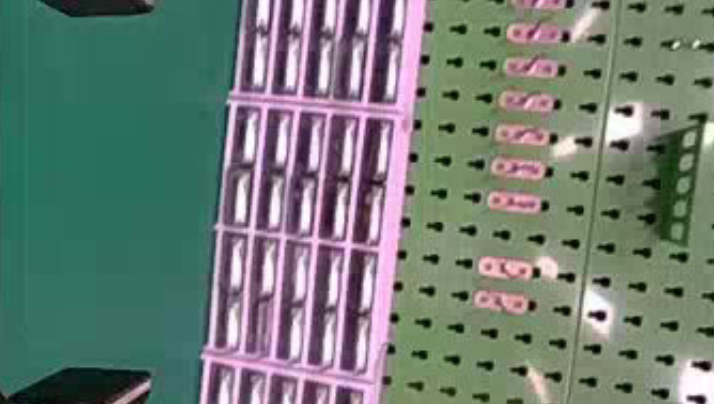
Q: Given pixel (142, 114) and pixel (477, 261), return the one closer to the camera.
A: pixel (142, 114)
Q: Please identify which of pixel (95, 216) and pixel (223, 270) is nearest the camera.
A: pixel (95, 216)
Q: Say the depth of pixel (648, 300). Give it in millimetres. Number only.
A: 641
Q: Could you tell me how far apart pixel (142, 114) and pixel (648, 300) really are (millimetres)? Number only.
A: 691
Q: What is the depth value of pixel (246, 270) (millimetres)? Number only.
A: 597
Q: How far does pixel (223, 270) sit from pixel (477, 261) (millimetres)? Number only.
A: 363
